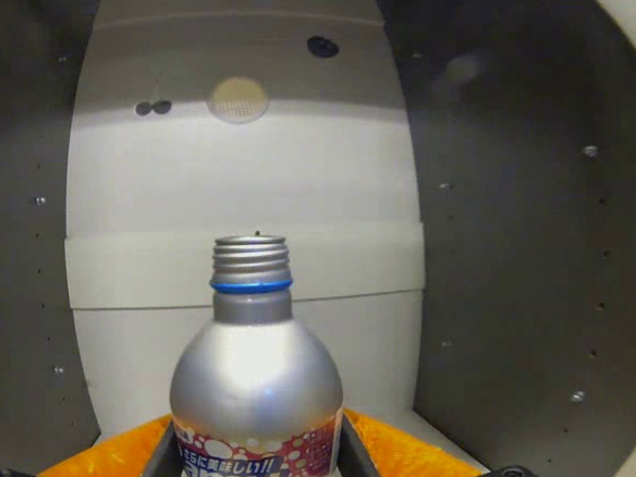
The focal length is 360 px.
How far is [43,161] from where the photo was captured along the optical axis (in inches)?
8.15

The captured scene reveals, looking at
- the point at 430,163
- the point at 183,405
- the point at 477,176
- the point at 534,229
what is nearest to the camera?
the point at 183,405

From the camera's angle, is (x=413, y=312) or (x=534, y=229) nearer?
(x=534, y=229)

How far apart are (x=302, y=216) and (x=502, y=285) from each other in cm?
17.5

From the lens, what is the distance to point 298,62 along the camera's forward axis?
0.320 metres

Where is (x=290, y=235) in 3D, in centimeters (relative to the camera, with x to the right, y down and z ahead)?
(-2.3, -0.3, 29.3)

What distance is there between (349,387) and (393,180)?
0.737 feet

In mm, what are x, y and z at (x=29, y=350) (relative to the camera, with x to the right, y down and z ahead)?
(-196, 85, 167)

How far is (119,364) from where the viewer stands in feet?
0.815

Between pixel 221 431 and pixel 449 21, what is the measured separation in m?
0.362

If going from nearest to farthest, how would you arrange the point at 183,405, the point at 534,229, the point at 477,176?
the point at 183,405 → the point at 534,229 → the point at 477,176

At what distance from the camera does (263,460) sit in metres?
0.085

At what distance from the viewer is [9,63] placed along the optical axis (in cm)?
13.4

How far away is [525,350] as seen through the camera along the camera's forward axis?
199 millimetres

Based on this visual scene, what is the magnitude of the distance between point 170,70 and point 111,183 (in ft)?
0.472

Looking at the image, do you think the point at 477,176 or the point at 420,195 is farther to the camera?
the point at 420,195

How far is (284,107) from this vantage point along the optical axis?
309 millimetres

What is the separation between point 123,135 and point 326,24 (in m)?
0.267

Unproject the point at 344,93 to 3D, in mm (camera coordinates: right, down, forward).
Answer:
(31, -167, 326)

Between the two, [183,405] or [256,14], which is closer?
[183,405]

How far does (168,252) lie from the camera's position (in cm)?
26.8

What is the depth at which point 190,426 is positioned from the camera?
88 mm

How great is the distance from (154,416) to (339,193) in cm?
28.8
